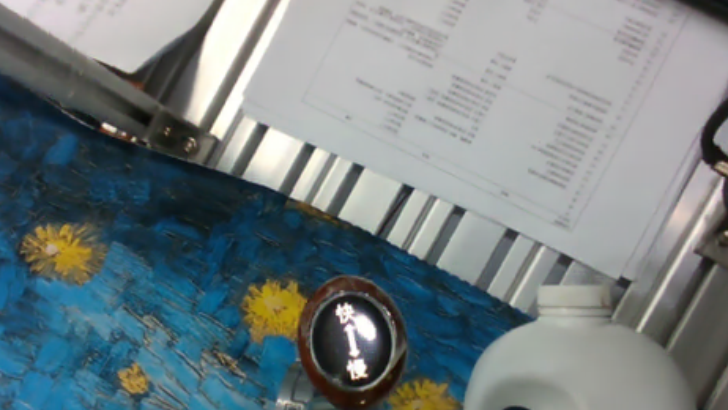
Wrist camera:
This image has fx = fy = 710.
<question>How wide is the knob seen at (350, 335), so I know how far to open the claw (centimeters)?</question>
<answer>4.3 centimeters</answer>
